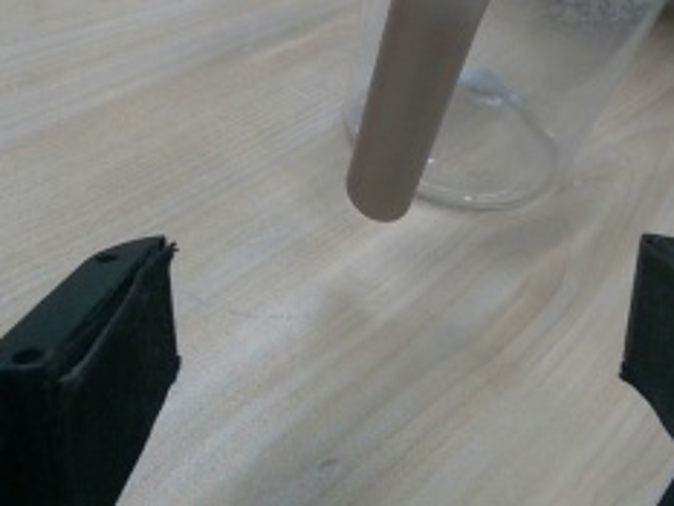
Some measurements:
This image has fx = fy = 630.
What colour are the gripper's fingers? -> The gripper's fingers are black.
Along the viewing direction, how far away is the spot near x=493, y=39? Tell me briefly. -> Its depth is about 14.8 cm.
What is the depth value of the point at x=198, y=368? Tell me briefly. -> I'd estimate 15.3 cm.
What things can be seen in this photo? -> There is a clear round container, a brownish rod with a rounded end, a pale wood-grain surface and two gripper fingers.
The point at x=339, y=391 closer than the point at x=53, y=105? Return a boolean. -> True
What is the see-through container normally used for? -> A container like that is normally used for holding things such as liquids or food.
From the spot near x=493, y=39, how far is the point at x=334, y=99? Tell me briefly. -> I get 8.3 cm.
